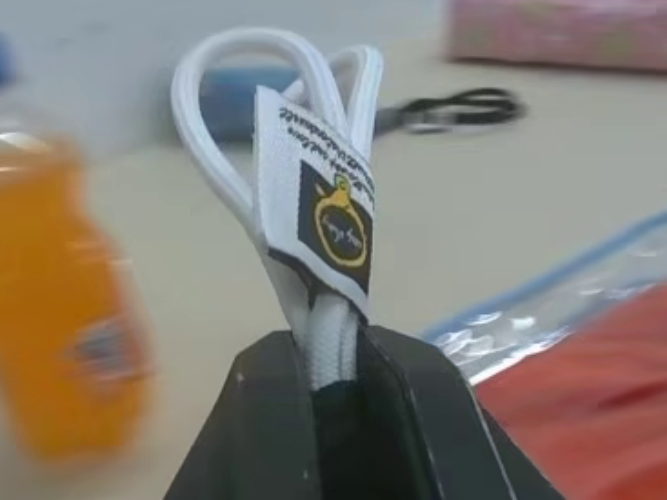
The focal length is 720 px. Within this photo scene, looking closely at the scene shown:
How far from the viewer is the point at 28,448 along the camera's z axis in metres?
0.260

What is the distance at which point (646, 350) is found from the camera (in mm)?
265

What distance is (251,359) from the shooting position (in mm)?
79

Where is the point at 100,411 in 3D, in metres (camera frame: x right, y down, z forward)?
(-0.088, 0.062, 0.261)

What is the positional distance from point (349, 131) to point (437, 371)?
4.9 cm

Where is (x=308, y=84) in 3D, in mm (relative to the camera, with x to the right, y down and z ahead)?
(-4, -26, 116)

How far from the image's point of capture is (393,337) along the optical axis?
84 millimetres

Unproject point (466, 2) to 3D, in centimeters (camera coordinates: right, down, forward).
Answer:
(12.6, -23.9, 73.0)

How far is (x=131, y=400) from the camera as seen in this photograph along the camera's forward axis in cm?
26.7

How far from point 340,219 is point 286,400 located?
0.032m

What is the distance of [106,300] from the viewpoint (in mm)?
254

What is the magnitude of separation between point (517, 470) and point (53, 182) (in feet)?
0.686

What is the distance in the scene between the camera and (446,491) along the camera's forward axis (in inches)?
2.42

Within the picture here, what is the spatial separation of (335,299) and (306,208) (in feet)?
0.040

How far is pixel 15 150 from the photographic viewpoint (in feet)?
0.753

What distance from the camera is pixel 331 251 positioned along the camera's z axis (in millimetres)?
91
